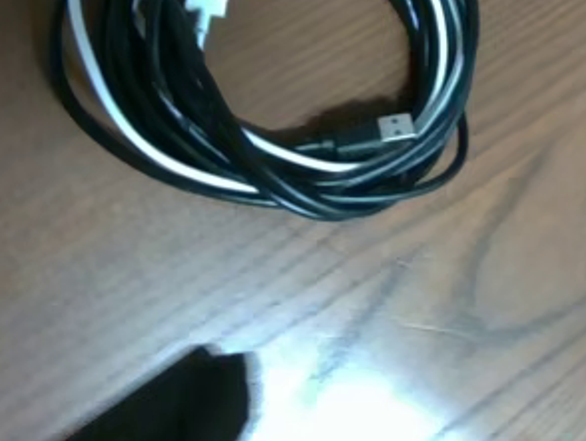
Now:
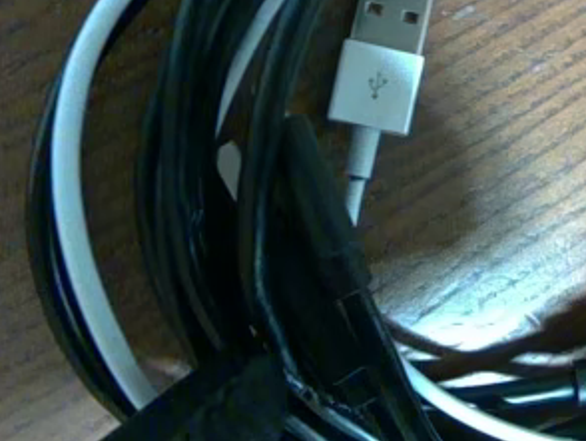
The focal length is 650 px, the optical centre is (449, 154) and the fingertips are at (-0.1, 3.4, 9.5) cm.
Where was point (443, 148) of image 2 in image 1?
[247, 29]
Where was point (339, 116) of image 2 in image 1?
[190, 3]
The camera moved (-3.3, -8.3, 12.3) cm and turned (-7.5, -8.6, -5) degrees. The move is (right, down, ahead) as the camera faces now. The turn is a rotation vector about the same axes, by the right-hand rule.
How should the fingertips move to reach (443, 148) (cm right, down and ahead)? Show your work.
Same point in image 1: (247, 29)
Lens distortion: small
Corrected for the turn = (247, 29) rotated by (7.5, 8.6, 5) degrees = (360, -69)
Parallax in y = -69 − 148 = -217 px
Pixels from centre = -69 − 154 = -223 px
Depth = (focal length × move down − pixels from centre × move ahead) / parallax = (650 × (-8.3) − (-223) × 12.3) / (-217) = (-5395 − (-2742.9)) / (-217) = -2652.1 / (-217) = 12.2 cm
Right of the camera = (x − centre x) × depth / focal length = (443 − 449) × 12.2 / 650 = -0.1 cm
Down from the camera = (y − centre y) × depth / focal length = (148 − 154) × 12.2 / 650 = -0.1 cm
From the fingertips = (right, down, depth) − fingertips = (-0.1, -0.1, 12.2) − (-0.1, 3.4, 9.5) = (0.0, -3.5, 2.7) cm
Would closing now pinch that exact spot? no
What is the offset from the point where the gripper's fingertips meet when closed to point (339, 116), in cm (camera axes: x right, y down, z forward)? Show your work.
Same point in image 1: (190, 3)
Lens distortion: small
Corrected for the turn = (190, 3) rotated by (7.5, 8.6, 5) degrees = (307, -99)
Parallax in y = -99 − 116 = -215 px
Pixels from centre = -99 − 154 = -253 px
Depth = (focal length × move down − pixels from centre × move ahead) / parallax = (650 × (-8.3) − (-253) × 12.3) / (-215) = (-5395 − (-3111.9)) / (-215) = -2283.1 / (-215) = 10.6 cm
Right of the camera = (x − centre x) × depth / focal length = (339 − 449) × 10.6 / 650 = -1.8 cm
Down from the camera = (y − centre y) × depth / focal length = (116 − 154) × 10.6 / 650 = -0.6 cm
From the fingertips = (right, down, depth) − fingertips = (-1.8, -0.6, 10.6) − (-0.1, 3.4, 9.5) = (-1.7, -4.0, 1.1) cm
Would closing now pinch that exact spot? no
